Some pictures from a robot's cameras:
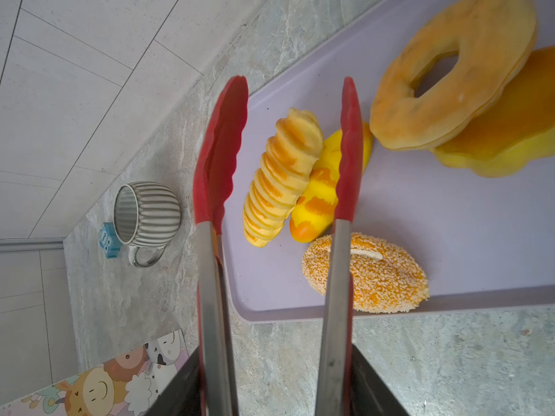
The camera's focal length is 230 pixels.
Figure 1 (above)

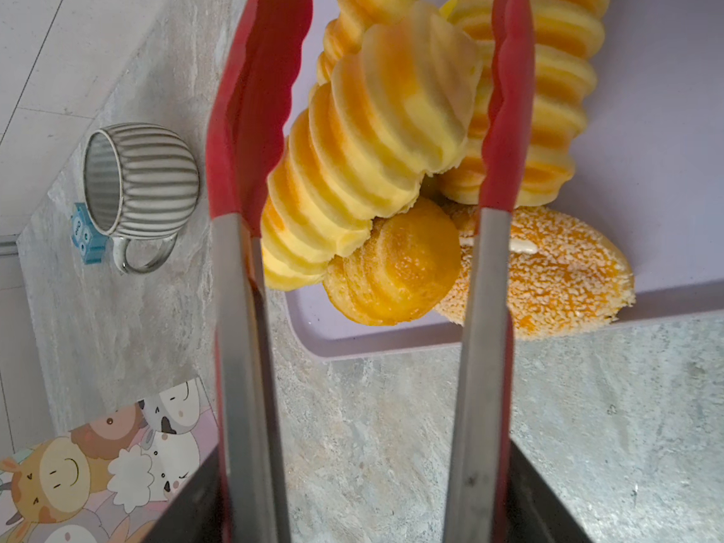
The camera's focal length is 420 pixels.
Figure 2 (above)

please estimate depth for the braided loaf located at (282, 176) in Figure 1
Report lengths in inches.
8.3
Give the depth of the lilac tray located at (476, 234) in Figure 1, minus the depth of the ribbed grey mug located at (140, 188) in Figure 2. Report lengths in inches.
-6.5
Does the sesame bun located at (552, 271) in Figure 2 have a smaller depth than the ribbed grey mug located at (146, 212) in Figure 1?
Yes.
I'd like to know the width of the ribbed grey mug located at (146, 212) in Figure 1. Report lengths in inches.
4.2
